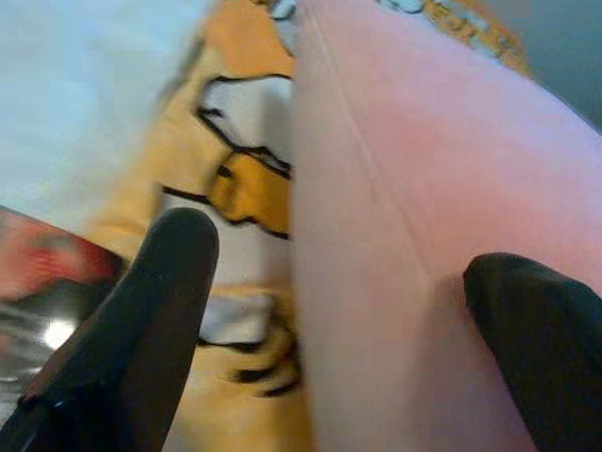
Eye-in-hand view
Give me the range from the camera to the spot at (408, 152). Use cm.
14.6 centimeters

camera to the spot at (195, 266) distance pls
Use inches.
3.3 inches

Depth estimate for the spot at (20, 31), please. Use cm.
25.1 centimeters

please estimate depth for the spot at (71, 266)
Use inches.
7.0 inches

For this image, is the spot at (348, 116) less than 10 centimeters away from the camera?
no

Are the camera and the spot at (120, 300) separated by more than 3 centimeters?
yes

